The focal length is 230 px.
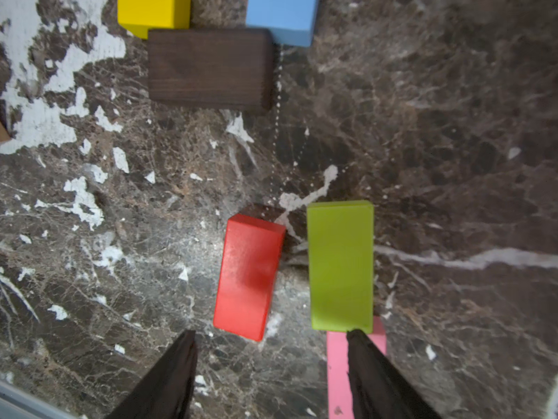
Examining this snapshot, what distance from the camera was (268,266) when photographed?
0.119m

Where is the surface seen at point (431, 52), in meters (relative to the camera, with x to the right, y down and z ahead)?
(0.067, -0.064, 0.105)

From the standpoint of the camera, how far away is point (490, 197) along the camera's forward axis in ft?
0.367

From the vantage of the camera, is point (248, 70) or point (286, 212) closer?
point (248, 70)

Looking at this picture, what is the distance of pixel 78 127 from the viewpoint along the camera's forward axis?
14.1 centimetres

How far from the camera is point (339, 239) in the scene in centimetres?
11.1

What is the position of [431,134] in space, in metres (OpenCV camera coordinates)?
(0.070, -0.032, 0.111)

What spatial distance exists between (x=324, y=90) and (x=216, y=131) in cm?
5.9

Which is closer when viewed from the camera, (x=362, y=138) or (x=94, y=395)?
(x=362, y=138)

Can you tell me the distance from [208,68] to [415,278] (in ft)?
0.463

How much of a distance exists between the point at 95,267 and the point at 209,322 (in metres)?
0.089

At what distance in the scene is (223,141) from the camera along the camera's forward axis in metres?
0.127

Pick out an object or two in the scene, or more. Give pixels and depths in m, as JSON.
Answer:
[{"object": "green block", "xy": [340, 265], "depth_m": 0.114}, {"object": "red block", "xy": [248, 276], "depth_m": 0.121}, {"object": "pink block", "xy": [337, 374], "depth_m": 0.126}]

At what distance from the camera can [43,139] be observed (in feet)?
0.482

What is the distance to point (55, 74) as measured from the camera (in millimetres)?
137

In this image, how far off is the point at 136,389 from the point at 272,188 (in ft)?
0.304

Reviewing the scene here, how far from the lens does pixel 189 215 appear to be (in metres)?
0.138

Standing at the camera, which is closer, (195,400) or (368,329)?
(368,329)
